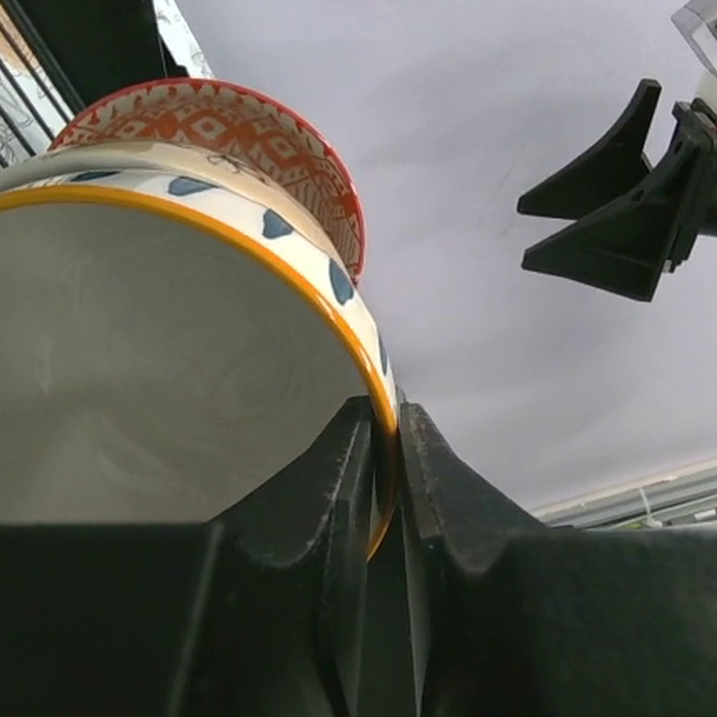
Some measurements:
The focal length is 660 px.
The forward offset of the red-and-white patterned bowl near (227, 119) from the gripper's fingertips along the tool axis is 111 millimeters.
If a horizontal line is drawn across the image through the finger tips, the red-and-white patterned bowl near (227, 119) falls above it.
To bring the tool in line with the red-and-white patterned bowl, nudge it left.
